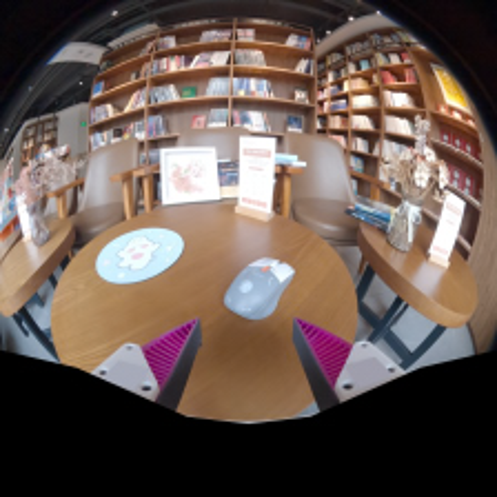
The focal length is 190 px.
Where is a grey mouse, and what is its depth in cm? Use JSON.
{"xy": [256, 291], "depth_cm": 24.3}
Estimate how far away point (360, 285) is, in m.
0.749
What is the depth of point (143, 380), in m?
0.064
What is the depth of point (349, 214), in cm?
58.7
